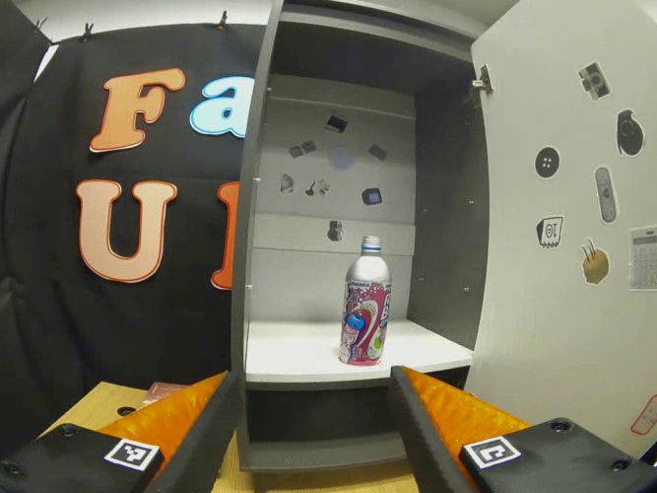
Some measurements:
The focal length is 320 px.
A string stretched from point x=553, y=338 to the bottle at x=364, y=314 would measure 247 millimetres.
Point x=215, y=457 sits 91 millimetres from the camera.
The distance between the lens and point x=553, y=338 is 287 millimetres.
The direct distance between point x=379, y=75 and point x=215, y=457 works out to 733 millimetres.
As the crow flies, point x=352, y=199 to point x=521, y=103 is 414 millimetres.
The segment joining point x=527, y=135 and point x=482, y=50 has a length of 220 millimetres.
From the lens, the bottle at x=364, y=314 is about 406 millimetres away.
